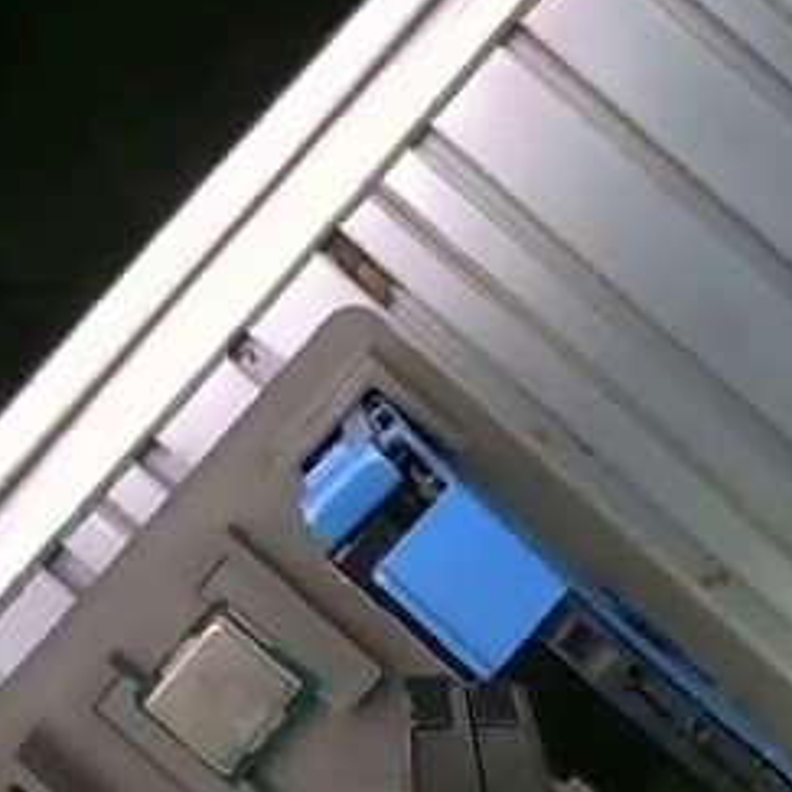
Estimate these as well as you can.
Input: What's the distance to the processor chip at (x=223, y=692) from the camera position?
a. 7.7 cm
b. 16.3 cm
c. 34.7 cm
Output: c.
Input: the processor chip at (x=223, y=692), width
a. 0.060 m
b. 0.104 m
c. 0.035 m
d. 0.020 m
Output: c.
